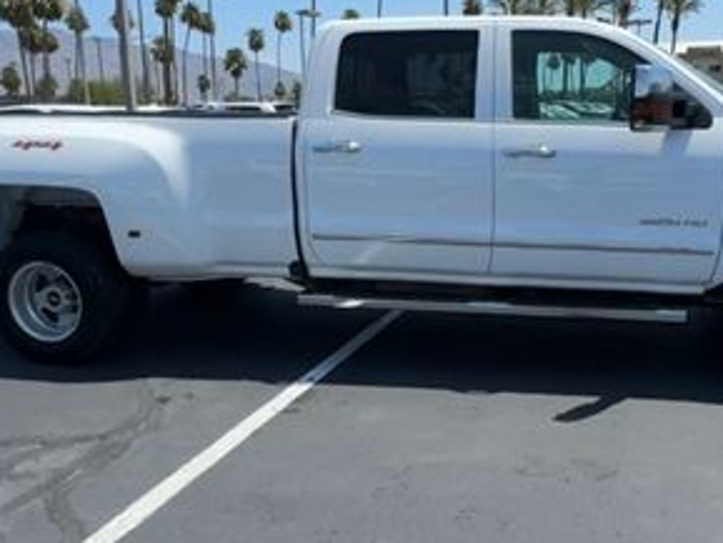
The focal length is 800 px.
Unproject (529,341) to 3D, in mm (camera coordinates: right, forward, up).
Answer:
(1165, 5497, -477)

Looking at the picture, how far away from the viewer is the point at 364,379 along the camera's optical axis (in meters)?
4.95

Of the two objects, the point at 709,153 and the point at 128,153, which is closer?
the point at 709,153

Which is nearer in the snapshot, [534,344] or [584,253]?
[584,253]

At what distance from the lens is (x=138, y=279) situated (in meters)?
5.42

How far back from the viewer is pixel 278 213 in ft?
16.0

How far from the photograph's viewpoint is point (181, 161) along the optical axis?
4988mm

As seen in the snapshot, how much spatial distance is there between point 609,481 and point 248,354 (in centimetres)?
277

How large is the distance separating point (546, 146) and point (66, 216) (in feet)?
10.6

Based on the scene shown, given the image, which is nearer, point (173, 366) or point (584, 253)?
point (584, 253)

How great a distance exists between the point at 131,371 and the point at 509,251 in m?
2.51

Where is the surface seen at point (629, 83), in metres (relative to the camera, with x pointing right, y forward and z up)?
(1.52, 4.36, 1.07)

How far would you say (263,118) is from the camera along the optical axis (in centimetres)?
486

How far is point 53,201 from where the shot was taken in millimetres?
5438

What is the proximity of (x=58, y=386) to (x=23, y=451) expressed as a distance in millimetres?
928

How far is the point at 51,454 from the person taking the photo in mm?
4201

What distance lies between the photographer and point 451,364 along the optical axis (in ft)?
16.9

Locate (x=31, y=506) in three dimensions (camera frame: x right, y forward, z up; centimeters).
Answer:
(-137, 367, -98)

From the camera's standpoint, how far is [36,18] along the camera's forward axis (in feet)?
232

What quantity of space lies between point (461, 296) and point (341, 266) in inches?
29.5

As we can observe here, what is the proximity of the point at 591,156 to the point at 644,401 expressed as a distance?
1384mm
